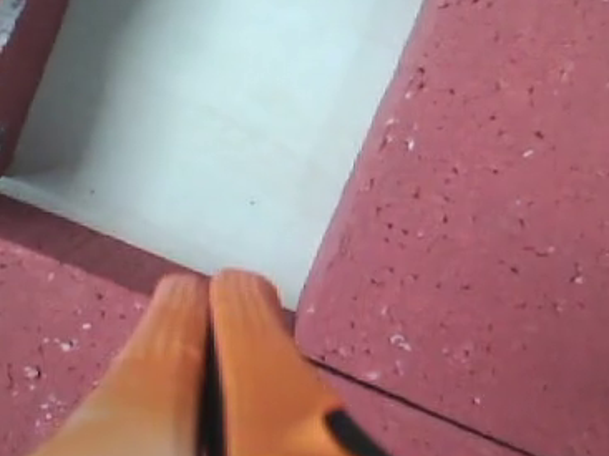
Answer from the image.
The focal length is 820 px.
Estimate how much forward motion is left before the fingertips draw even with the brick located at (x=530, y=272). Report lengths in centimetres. 8.4 cm
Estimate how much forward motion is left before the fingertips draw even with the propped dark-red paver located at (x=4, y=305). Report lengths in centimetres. 9.7 cm
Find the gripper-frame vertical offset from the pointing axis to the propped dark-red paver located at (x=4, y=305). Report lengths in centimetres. 5.9 cm down
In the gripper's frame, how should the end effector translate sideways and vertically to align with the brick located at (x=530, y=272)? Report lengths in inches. 3.3 in to the right / 1.6 in down
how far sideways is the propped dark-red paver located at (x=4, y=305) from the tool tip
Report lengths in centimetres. 5.8 cm to the left
